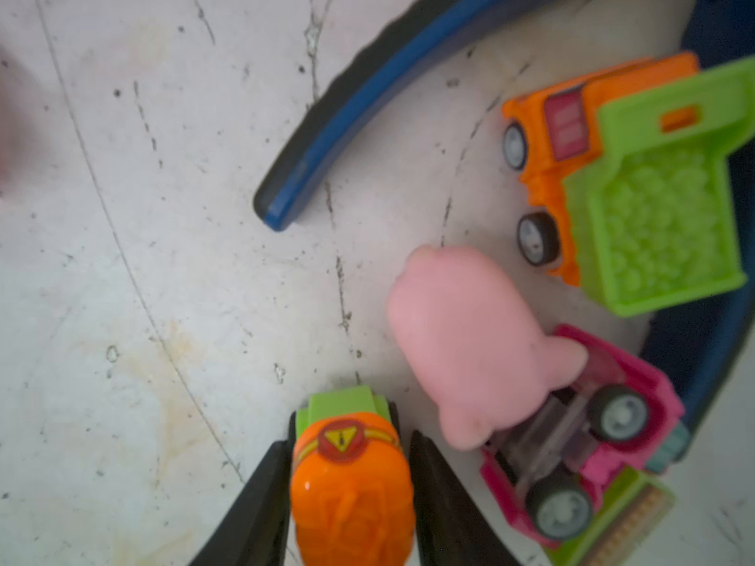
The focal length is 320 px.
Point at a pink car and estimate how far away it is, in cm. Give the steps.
Pixel: (602, 423)
Endpoints: (521, 532), (630, 354)
Apparent size = √((630 - 521)² + (532 - 354)²) = 209 px
Physical size ≈ 4.5 cm
Distance = focal length · physical size / apparent size = 320 · 4.5 / 209 = 6.9 cm
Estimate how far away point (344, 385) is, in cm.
9.6
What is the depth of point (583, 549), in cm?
7.3
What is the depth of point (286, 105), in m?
0.09
